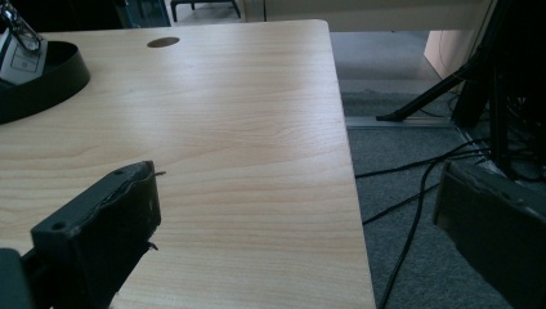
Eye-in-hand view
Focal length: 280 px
I need to know if point column 403, row 180 is closer than 500 millimeters to the camera. Format: JSON
Answer: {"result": false}
I need to know if point column 528, row 152 is closer than 400 millimeters to the camera. Format: JSON
Answer: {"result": false}
I need to know if point column 273, row 143 is closer than 90 millimeters to the camera. Format: JSON
Answer: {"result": false}
I need to know if point column 278, row 237 is closer than 190 millimeters to the camera. Format: JSON
Answer: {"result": true}
I need to know if point column 130, row 26 is closer than 1000 millimeters to the camera. Format: JSON
Answer: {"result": false}
I need to know if point column 352, row 134 is closer than 3000 millimeters to the camera. Format: JSON
Answer: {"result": true}
What's the camera's distance to point column 501, row 115? In millimeters, please. Roughly is fine. Format: JSON
Answer: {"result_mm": 1018}
Any idea how far point column 528, row 152 is from point column 352, row 134? In millimeters, please. Roughly is fine. Format: JSON
Answer: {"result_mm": 637}
